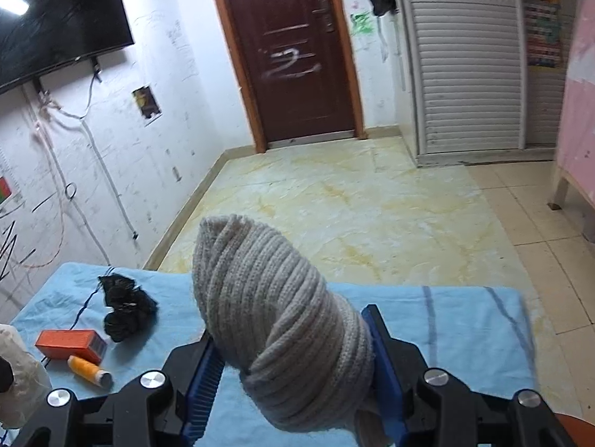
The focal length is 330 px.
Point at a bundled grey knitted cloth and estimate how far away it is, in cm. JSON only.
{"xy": [298, 344], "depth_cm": 8.6}
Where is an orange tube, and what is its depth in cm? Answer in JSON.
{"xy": [79, 366], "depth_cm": 23.7}
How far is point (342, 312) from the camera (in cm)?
9.7
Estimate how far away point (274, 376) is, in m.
0.087
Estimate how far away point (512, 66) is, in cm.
143.3
